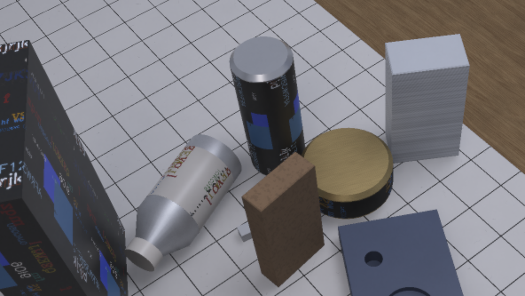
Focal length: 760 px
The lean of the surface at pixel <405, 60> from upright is 90 degrees.
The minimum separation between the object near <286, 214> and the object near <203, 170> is 6 cm.
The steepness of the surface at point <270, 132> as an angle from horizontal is 90 degrees.
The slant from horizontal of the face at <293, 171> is 0 degrees.
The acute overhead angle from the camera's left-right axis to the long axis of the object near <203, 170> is 60 degrees.
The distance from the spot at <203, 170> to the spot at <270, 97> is 9 cm.
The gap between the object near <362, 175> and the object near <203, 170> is 5 cm.
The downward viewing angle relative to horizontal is 49 degrees.
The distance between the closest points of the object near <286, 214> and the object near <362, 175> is 2 cm.
